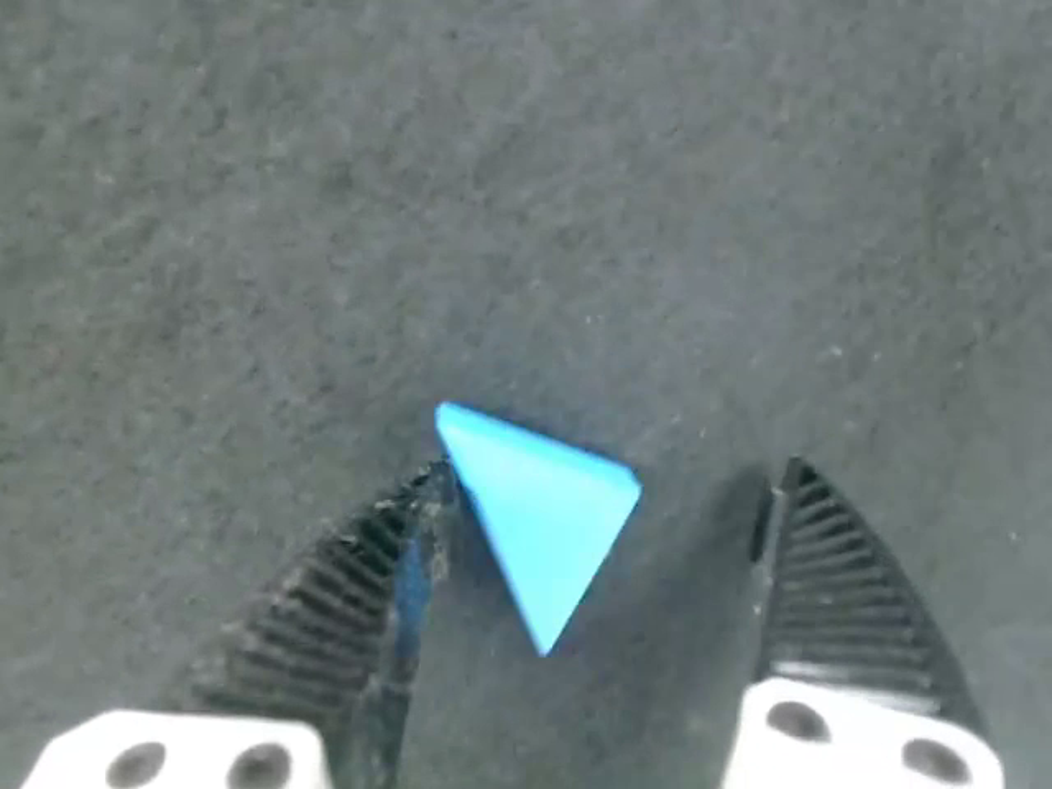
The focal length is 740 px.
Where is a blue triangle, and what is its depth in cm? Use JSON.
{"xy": [553, 502], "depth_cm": 12.2}
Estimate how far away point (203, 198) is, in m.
0.104
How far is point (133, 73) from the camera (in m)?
0.098
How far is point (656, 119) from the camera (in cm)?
11.2
